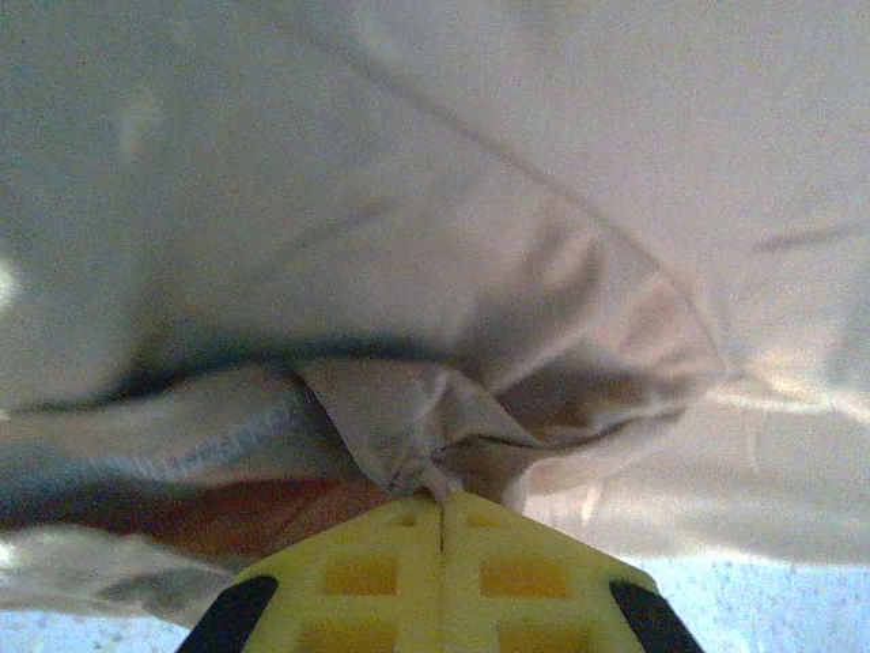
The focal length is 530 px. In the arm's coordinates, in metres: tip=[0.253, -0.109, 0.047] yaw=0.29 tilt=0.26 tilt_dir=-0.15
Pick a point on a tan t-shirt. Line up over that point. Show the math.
Tan t-shirt: at (476, 204)
Going straight down, the gripper lands at: (427, 466)
Offset right in the picture: about 0.014 m
Offset up in the picture: about 0.045 m
Picture right, in the arm's axes = (cos(yaw), sin(yaw)) = (cos(0.29), sin(0.29)) = (0.958, 0.286)
Picture up, in the arm's axes = (-sin(yaw), cos(yaw)) = (-0.286, 0.958)
Move = offset right * picture right + offset up * picture up = 0.014 * (0.958, 0.286) + 0.045 * (-0.286, 0.958) = (0.001, 0.047) m
Target = tip + move = (0.253, -0.109) + (0.001, 0.047) = (0.254, -0.062) m
Length of the move = sqrt(0.001^2 + 0.047^2) = 0.047 m
Lined up already (within 0.02 m)? 0.047 >= 0.02, so no
